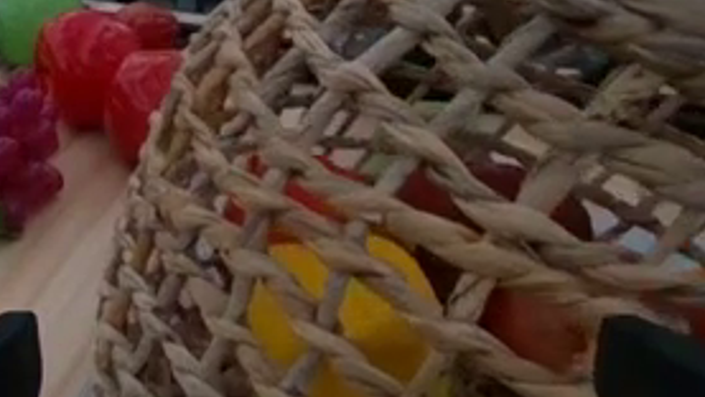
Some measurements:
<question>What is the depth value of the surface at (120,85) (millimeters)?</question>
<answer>around 504 mm</answer>
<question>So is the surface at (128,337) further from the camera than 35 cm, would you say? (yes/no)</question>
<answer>no</answer>
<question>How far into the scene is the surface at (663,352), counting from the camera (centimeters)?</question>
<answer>around 9.7 cm</answer>
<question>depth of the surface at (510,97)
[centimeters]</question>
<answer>around 15.0 cm</answer>
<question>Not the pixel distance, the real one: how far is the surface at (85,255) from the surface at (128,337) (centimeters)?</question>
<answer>around 19.6 cm</answer>
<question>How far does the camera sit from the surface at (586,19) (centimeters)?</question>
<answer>around 14.5 cm</answer>
